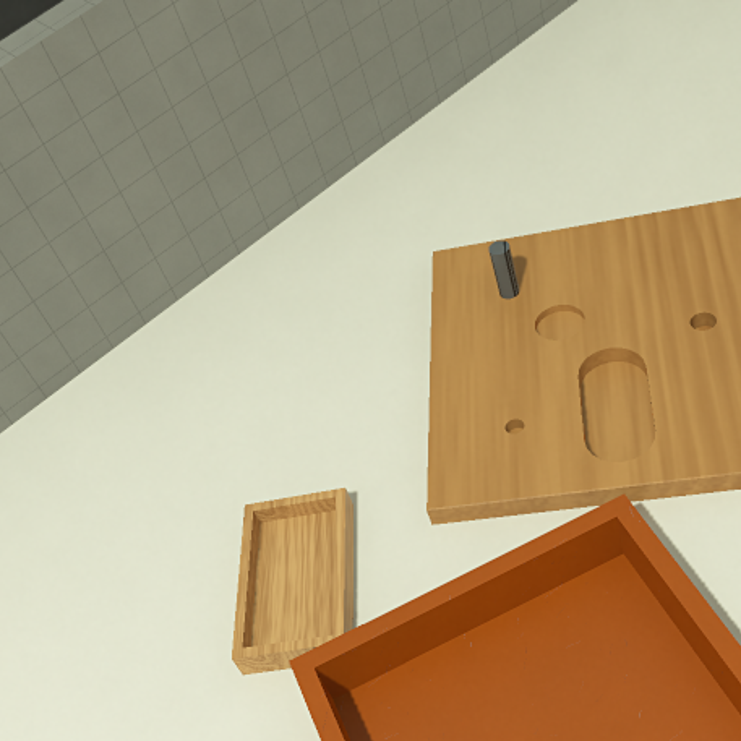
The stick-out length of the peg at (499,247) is 2.5 cm.
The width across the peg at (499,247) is 0.9 cm.
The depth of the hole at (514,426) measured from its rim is 0.5 cm.
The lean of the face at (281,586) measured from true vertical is 90 deg.
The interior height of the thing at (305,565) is 0.8 cm.
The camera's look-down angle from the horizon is 44 deg.
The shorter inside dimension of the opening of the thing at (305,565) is 3.3 cm.
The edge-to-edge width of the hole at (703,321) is 1.0 cm.
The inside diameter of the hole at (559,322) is 2.0 cm.
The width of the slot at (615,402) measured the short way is 2.6 cm.
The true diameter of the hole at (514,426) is 0.7 cm.
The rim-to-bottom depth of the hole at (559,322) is 0.4 cm.
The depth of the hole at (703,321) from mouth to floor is 0.8 cm.
